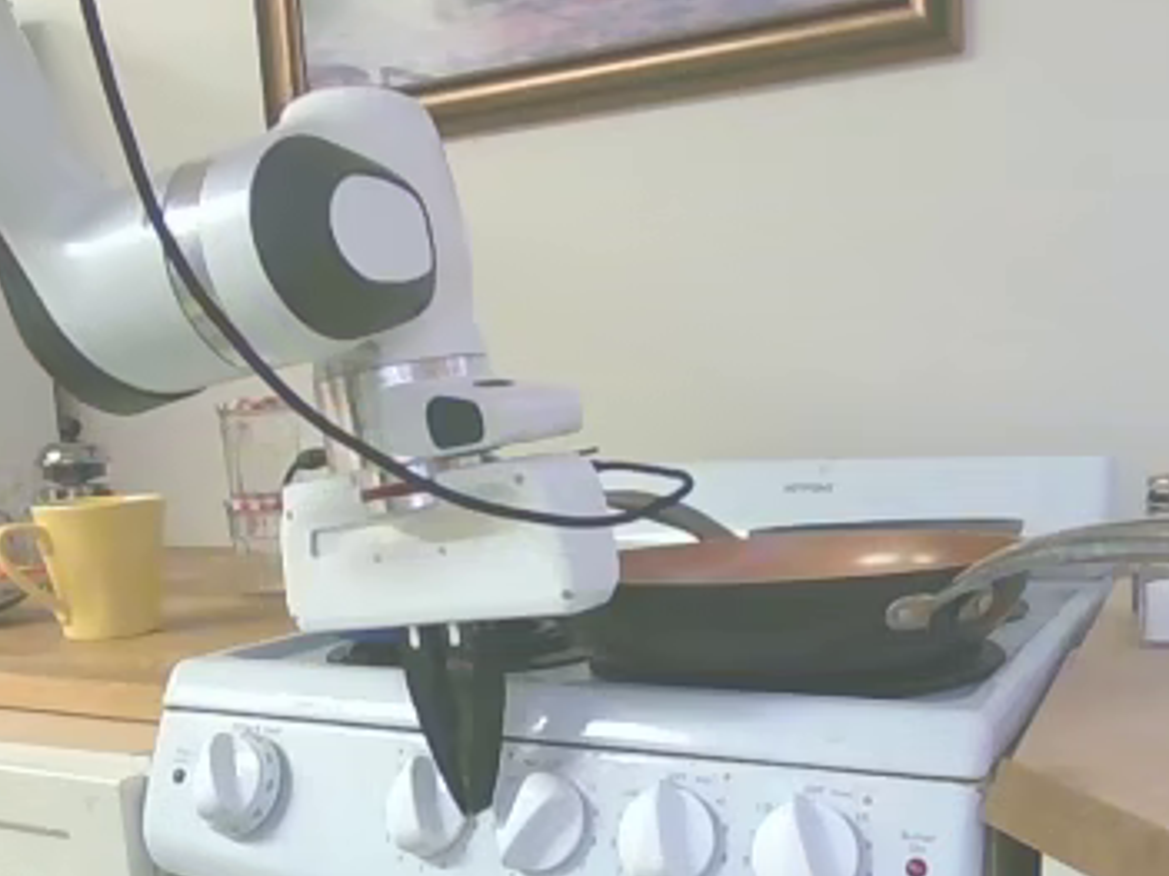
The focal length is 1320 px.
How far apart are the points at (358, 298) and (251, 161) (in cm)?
6.6
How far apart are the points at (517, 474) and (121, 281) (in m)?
0.18
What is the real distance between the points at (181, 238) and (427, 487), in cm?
16.1
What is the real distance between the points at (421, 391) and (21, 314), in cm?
17.4
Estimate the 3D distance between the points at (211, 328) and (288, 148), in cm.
7.9
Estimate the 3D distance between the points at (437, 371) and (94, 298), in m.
0.15
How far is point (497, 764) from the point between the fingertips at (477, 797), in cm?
2.0
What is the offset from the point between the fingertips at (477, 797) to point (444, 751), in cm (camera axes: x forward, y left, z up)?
-0.7, 1.6, 2.5
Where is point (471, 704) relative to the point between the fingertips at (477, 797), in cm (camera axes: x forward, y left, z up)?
-2.3, 0.1, 5.0
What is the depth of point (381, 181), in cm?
55.4
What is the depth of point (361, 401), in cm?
61.2
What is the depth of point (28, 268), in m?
0.56
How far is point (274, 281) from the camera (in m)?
0.52
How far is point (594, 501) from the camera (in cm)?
60.5
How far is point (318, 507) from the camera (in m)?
0.68
